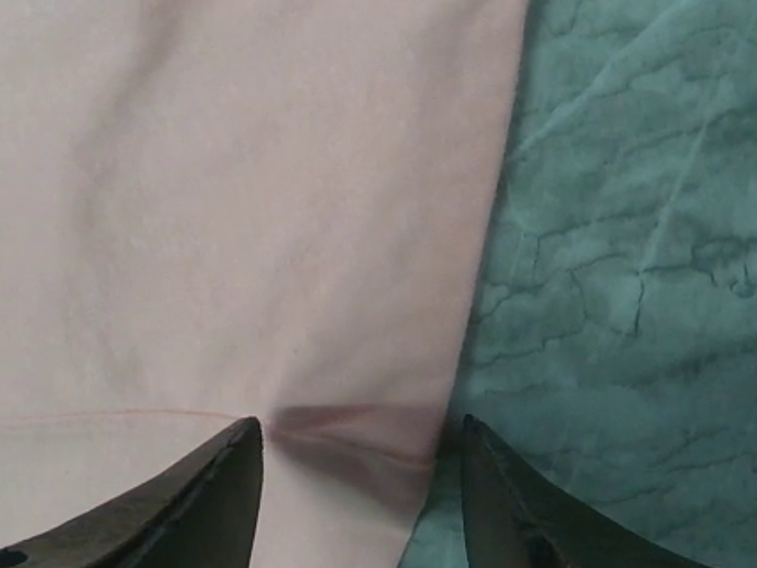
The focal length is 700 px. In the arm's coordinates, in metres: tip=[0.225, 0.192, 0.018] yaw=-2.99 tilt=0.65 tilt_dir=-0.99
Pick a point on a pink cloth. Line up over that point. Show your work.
Pink cloth: at (147, 188)
Where the gripper would land: (372, 425)
Gap right in the image ≈ -0.052 m
Gap up in the image ≈ 0.051 m
Image right, in the arm's axes = (cos(yaw), sin(yaw)) = (cos(-2.99), sin(-2.99)) = (-0.989, -0.151)
Image up, in the arm's axes = (-sin(yaw), cos(yaw)) = (0.151, -0.989)
Move = gap right · image right + gap up · image up = -0.052 · (-0.989, -0.151) + 0.051 · (0.151, -0.989) = (0.059, -0.043) m
Target = tip + move = (0.225, 0.192) + (0.059, -0.043) = (0.284, 0.149) m
Length of the move = √(0.059² + (-0.043)²) = 0.073 m
Lined up to begin with (within 0.02 m)? 0.073 ≥ 0.02, so no
